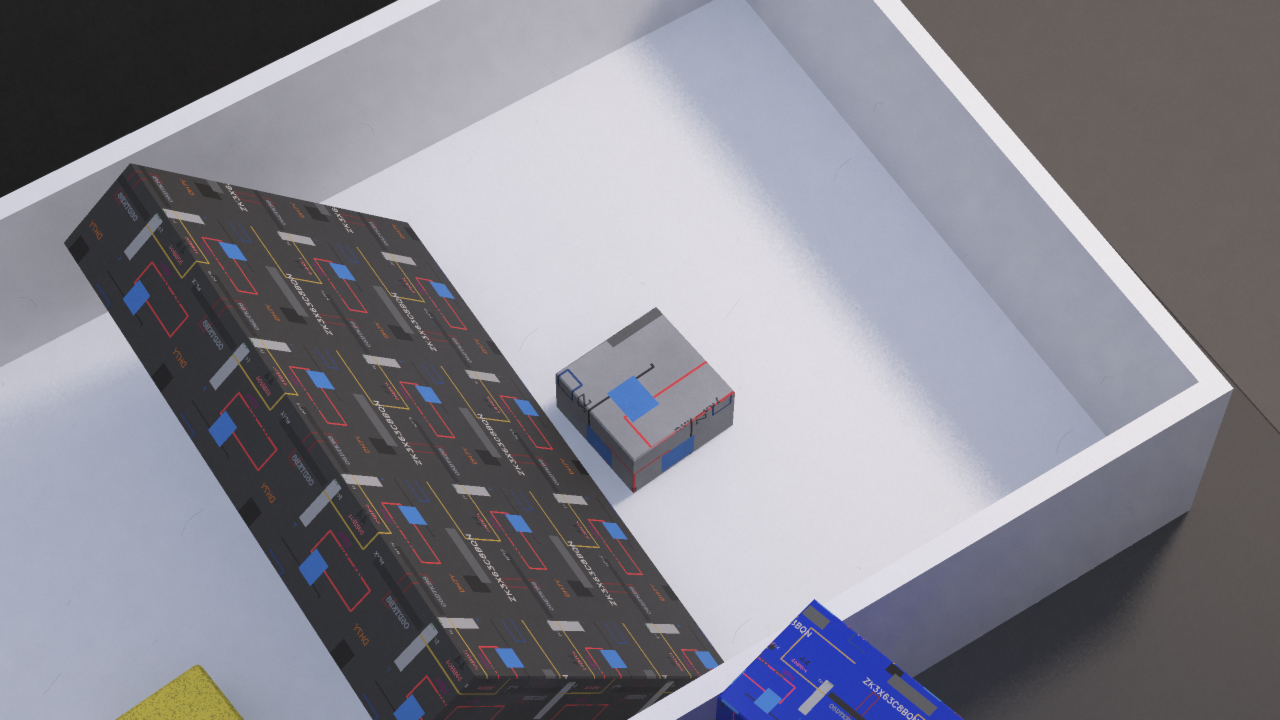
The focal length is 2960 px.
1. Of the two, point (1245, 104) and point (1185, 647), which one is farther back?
point (1245, 104)
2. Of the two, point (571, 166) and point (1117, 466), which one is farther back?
point (571, 166)
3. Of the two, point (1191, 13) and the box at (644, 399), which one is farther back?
point (1191, 13)
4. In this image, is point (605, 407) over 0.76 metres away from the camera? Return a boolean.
True
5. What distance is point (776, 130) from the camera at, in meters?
1.6
